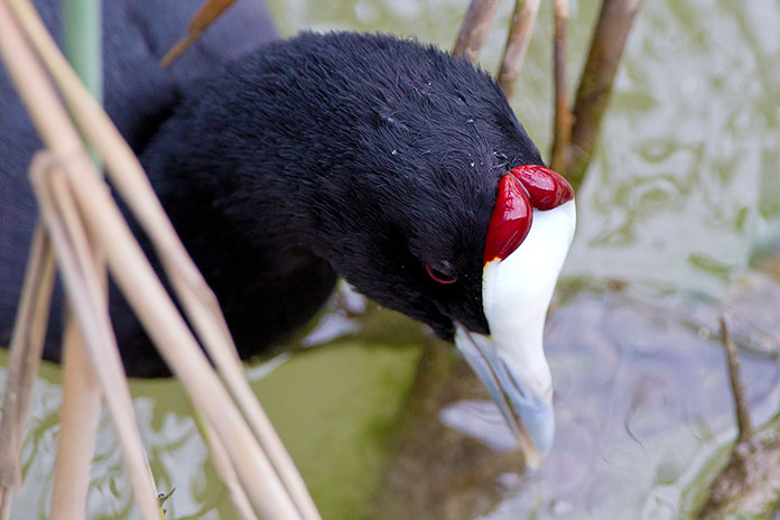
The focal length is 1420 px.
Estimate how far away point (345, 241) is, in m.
0.385
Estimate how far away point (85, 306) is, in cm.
26.2
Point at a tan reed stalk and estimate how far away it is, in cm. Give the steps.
Position in the image: (74, 428)
Endpoints: (70, 518), (74, 318)
Size in the image = √((74 - 70)² + (518 - 318)²) = 200 px
Actual size ≈ 4.0 cm
Distance from the camera = focal length · actual size / size in the image = 1420 · 4.0 / 200 = 28.4 cm
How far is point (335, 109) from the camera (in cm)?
36.4
